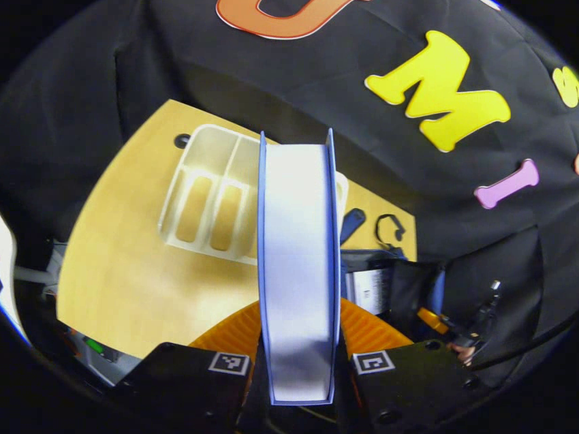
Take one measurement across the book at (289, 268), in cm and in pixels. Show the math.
Real size ≈ 4.1 cm
Opposite edges: (258, 270), (339, 266)
Size in the image = sqrt((339 - 258)^2 + (270 - 266)^2) = 81 px
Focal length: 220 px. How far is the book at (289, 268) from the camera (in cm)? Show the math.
Depth = focal length * real size / size in the image = 220 * 4.1 / 81 = 11.1 cm
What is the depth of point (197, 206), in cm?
44.7
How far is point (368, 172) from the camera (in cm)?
67.7
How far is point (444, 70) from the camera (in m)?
0.289
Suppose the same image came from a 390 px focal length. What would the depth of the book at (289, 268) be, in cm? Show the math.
Depth = focal length * real size / size in the image = 390 * 4.1 / 81 = 19.7 cm
